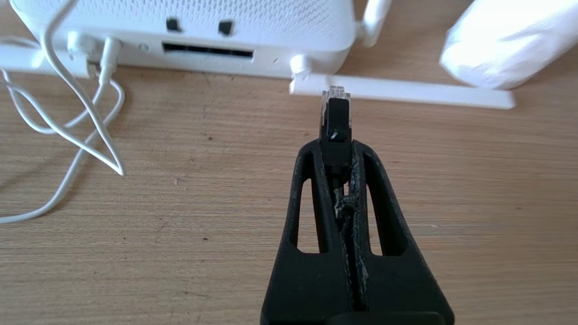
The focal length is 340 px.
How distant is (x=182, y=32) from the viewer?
0.709 ft

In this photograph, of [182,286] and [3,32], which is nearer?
[182,286]

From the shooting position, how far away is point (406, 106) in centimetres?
26.4

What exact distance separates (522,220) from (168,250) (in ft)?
0.802

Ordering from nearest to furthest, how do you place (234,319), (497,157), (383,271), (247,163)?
(383,271), (234,319), (247,163), (497,157)

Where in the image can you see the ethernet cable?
(336, 114)

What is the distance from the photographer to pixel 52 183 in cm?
20.5

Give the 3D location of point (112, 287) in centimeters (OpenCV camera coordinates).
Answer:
(-9.4, 6.7, 18.4)

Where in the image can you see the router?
[207,52]

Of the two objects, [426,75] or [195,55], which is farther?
[426,75]

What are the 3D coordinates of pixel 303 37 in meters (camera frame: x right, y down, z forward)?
(0.010, -0.084, 0.230)

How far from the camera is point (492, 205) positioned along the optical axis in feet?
0.791

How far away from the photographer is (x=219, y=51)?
234mm

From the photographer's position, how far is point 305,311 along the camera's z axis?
0.222 ft

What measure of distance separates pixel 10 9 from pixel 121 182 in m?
0.151

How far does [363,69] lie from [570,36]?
14.0 cm

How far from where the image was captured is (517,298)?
0.216 m

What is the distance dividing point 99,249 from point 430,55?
0.934 feet

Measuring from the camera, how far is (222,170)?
22.2 centimetres
